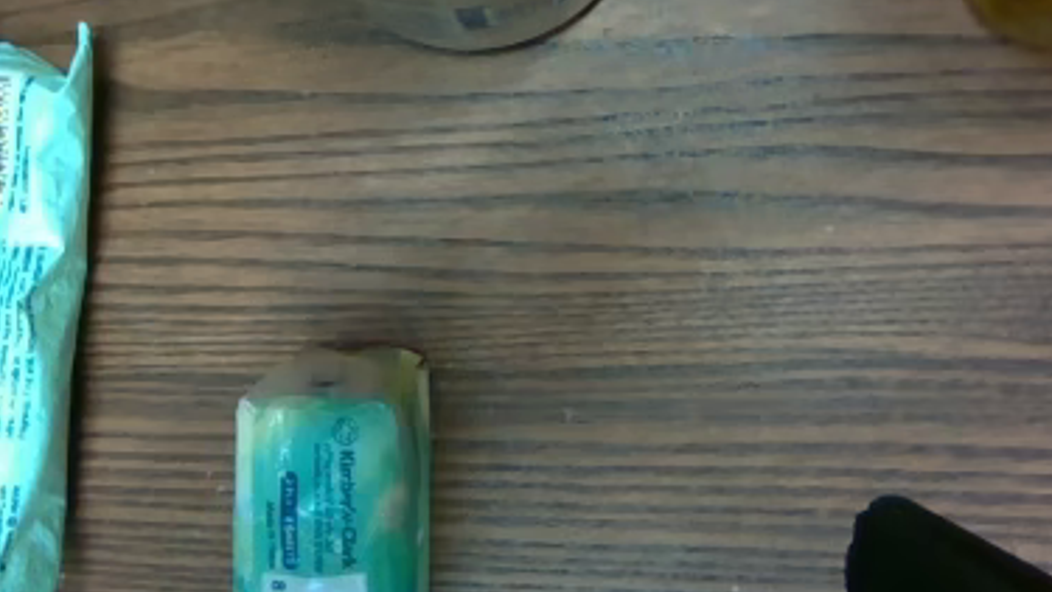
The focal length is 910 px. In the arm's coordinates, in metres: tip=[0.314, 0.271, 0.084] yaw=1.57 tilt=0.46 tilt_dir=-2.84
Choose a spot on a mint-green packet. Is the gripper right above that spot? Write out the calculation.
Mint-green packet: at (332, 419)
Where the gripper would land: (483, 386)
Error right in the picture: about -0.019 m
Error up in the picture: about 0.003 m
Picture right, in the arm's axes = (cos(yaw), sin(yaw)) = (cos(1.57), sin(1.57)) = (0.001, 1.000)
Picture up, in the arm's axes = (-sin(yaw), cos(yaw)) = (-1.000, 0.001)
Move = error right * picture right + error up * picture up = -0.019 * (0.001, 1.000) + 0.003 * (-1.000, 0.001) = (-0.003, -0.019) m
Goal = tip + move = (0.314, 0.271) + (-0.003, -0.019) = (0.311, 0.252) m
Length of the move = sqrt((-0.003)^2 + (-0.019)^2) = 0.019 m
Lined up (within 0.02 m)? 0.019 < 0.02, so yes
